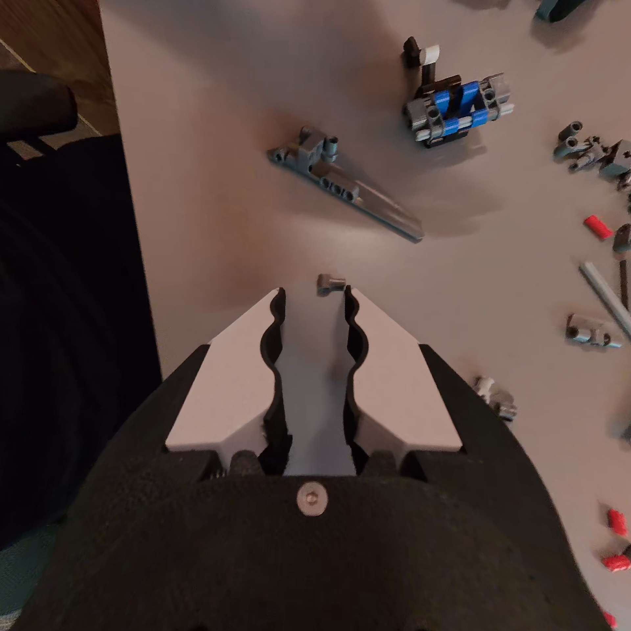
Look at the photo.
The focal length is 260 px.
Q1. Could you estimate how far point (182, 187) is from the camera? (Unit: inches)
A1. 6.5 inches

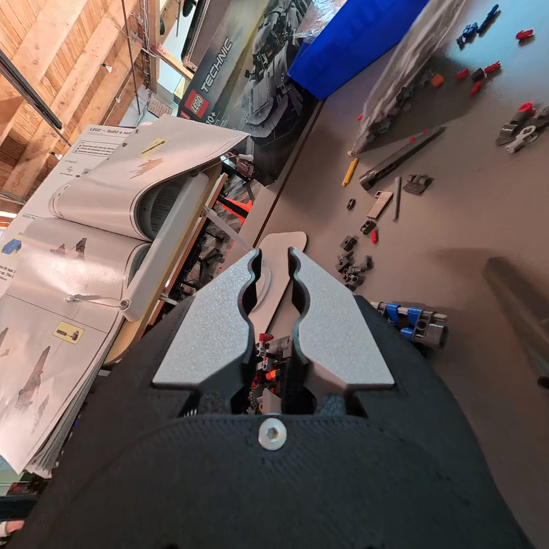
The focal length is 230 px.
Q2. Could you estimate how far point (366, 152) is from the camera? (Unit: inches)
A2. 12.7 inches

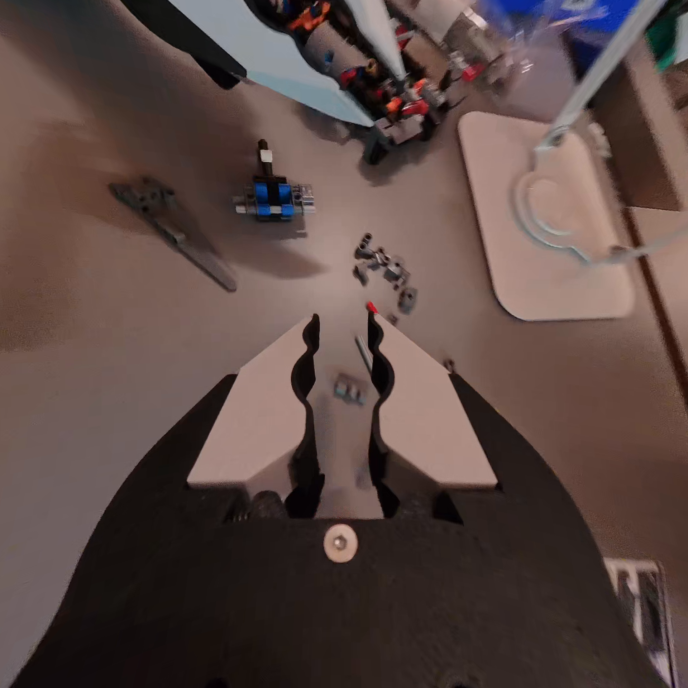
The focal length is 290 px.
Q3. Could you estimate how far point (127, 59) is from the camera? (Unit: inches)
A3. 8.8 inches

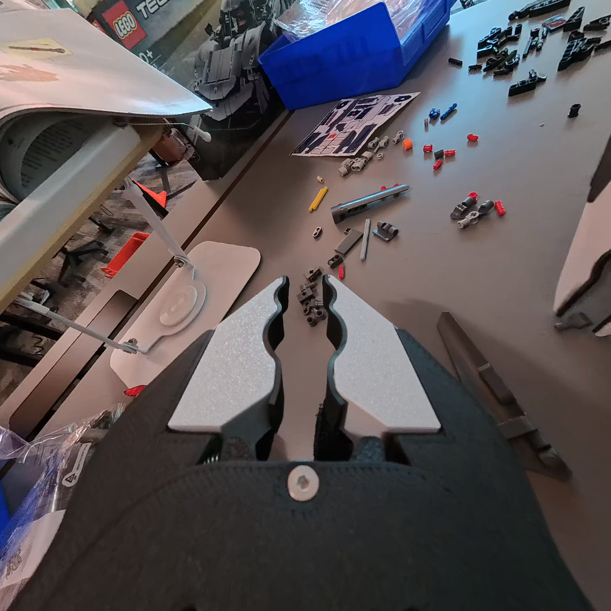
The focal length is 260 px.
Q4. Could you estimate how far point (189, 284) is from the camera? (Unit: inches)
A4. 14.3 inches

